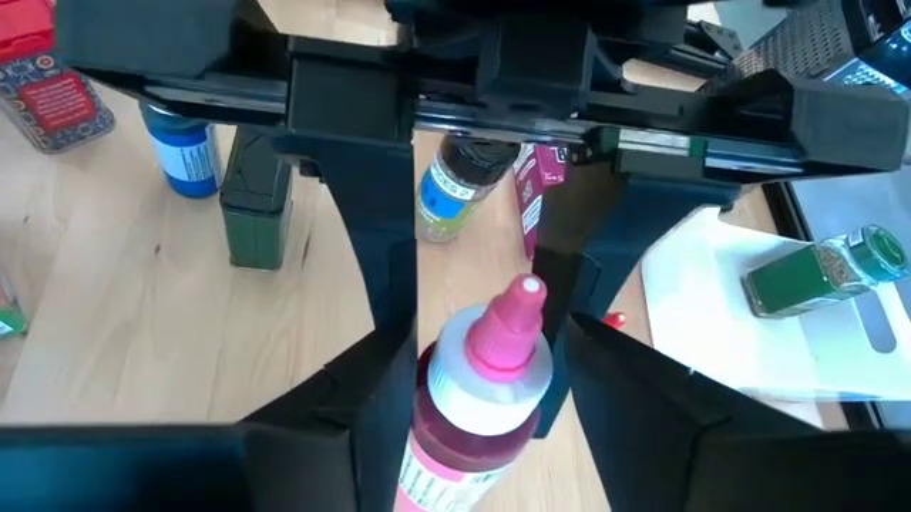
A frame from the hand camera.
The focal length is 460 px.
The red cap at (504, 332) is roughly 1.2 cm across.
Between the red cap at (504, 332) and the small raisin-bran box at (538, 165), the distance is 29.0 cm.
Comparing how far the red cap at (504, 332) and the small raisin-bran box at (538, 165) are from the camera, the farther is the small raisin-bran box.
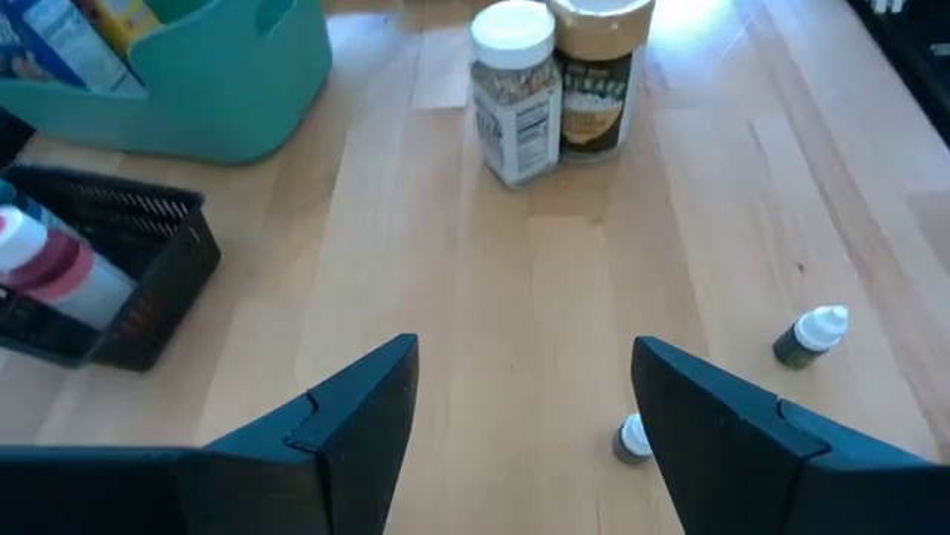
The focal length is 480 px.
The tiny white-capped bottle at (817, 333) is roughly 1.9 cm across.
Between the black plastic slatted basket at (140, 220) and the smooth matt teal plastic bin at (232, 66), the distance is 12.0 cm.
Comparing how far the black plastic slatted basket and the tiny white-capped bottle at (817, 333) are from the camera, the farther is the black plastic slatted basket.
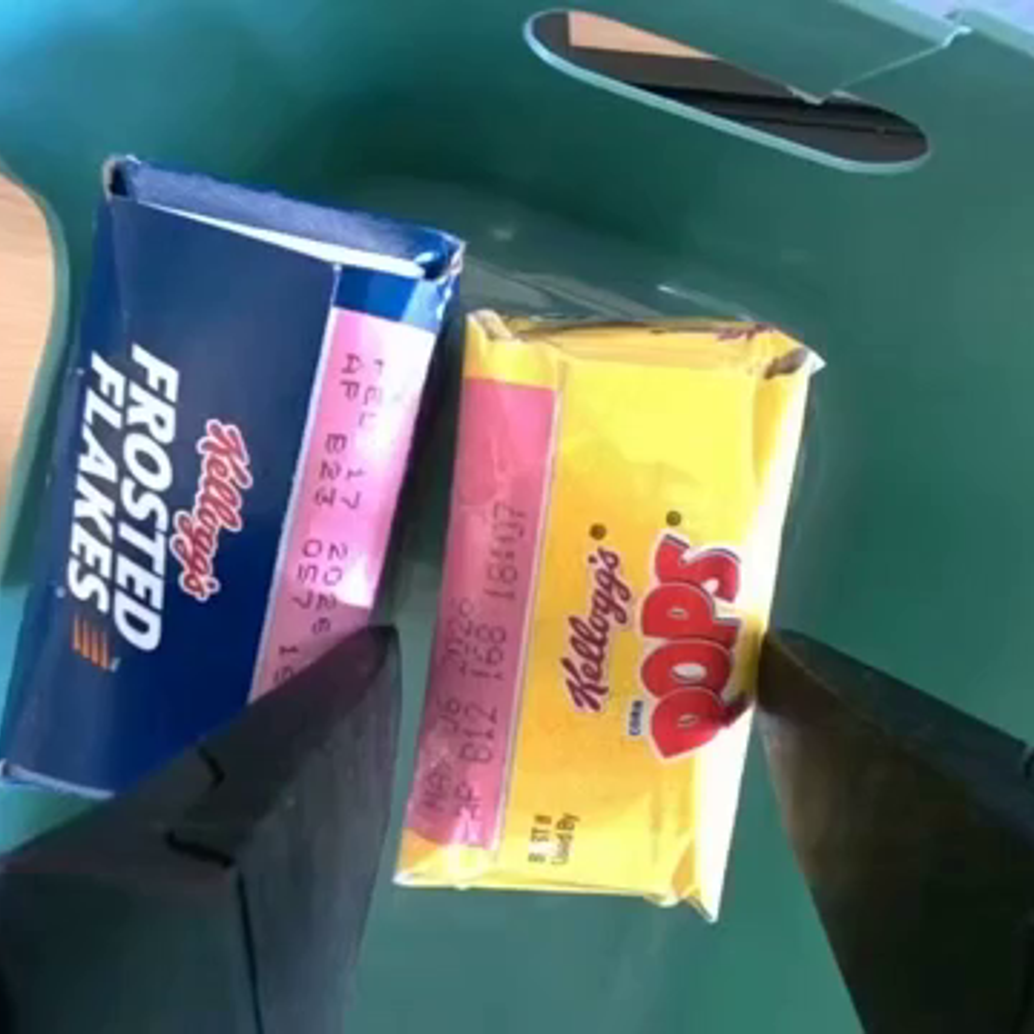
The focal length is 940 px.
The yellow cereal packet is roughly 3.7 cm across.
